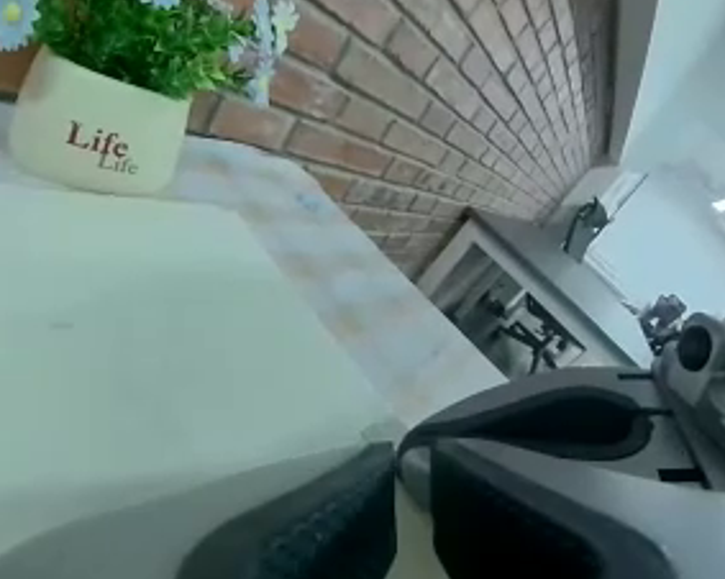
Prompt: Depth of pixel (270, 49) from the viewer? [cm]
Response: 21.4 cm.

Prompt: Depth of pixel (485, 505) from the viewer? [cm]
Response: 7.7 cm.

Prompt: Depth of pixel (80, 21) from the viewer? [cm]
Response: 16.3 cm.

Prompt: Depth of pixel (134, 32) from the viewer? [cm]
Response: 17.9 cm.

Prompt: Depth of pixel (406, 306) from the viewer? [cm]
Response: 37.8 cm.

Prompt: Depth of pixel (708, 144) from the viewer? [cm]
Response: 213.4 cm.

